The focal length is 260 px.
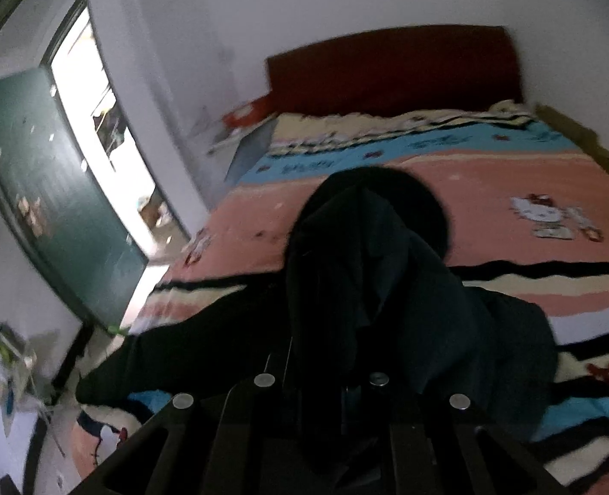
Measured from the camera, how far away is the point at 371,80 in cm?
119.0

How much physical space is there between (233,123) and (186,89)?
14.59 inches

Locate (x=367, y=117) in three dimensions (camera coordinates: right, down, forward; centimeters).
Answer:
(31.9, -68.7, 124.7)

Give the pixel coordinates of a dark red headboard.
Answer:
(392, 71)

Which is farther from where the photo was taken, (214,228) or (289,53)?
(289,53)

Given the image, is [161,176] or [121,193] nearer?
[161,176]

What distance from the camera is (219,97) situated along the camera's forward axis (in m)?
1.365

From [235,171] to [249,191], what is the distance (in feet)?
1.818

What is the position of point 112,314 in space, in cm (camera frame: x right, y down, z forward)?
(-133.5, 43.6, 142.6)

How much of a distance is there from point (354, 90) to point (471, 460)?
1.535 m

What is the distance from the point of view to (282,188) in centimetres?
92.9

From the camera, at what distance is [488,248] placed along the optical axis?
1.417ft

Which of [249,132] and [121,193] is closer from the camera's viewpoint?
[249,132]

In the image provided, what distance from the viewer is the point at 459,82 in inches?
40.64

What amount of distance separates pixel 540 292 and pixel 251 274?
0.567 metres

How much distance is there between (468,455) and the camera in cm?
4.0

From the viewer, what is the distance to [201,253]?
726 millimetres

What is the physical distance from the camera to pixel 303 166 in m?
1.055
